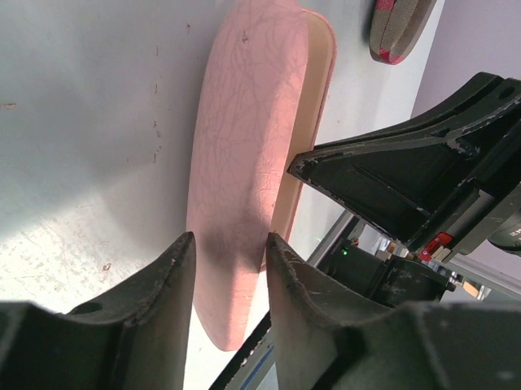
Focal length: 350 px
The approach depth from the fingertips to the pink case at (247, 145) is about 0.7 centimeters.
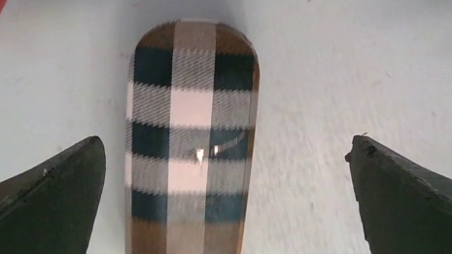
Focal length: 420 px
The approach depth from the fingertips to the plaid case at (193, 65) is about 4.3 centimeters.
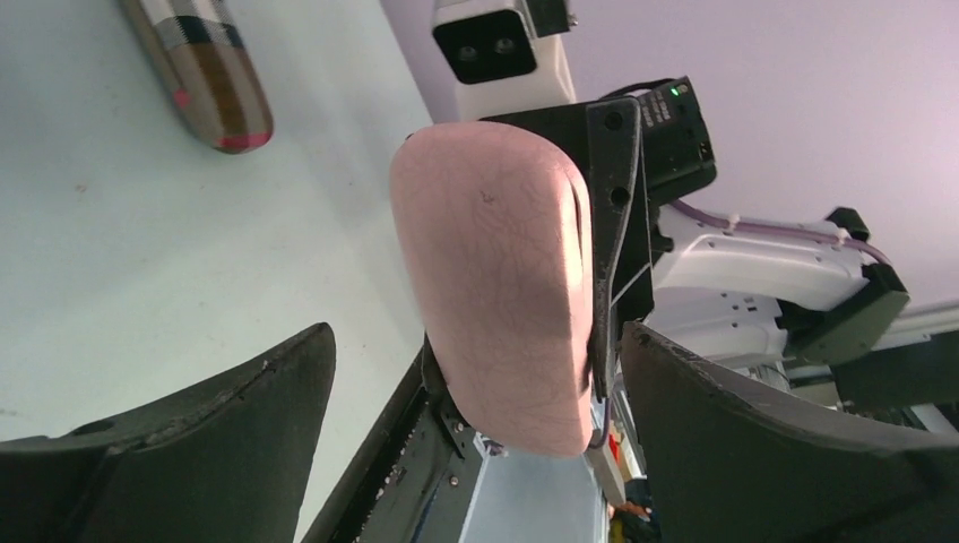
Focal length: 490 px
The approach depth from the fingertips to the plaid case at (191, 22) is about 23.7 centimeters.
